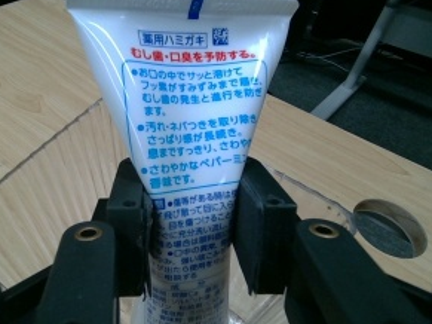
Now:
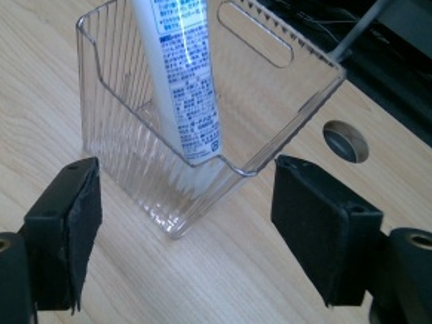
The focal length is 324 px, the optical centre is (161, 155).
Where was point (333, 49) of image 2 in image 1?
[344, 80]
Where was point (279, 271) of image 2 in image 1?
out of view
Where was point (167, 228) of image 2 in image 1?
out of view
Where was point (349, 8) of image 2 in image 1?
[349, 36]
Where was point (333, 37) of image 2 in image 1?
[341, 68]
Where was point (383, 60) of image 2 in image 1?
[402, 76]
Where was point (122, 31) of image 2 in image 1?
[39, 199]
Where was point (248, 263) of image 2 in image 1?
out of view
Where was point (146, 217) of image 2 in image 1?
out of view
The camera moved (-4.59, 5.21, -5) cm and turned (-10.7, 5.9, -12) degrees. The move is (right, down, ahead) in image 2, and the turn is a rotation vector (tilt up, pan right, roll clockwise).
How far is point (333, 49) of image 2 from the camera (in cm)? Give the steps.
Match in image 1: (344, 80)
Lens distortion: small
Without the rotation = (344, 80) rotated by (10.7, -5.9, 12) degrees = (328, 56)
Parallax in y = 56 − 49 = 7 px, too small to triangulate
Depth ≈ 167.5 cm
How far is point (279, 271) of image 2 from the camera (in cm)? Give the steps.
Match in image 1: out of view, so can't triangulate
Depth ≈ 22.6 cm
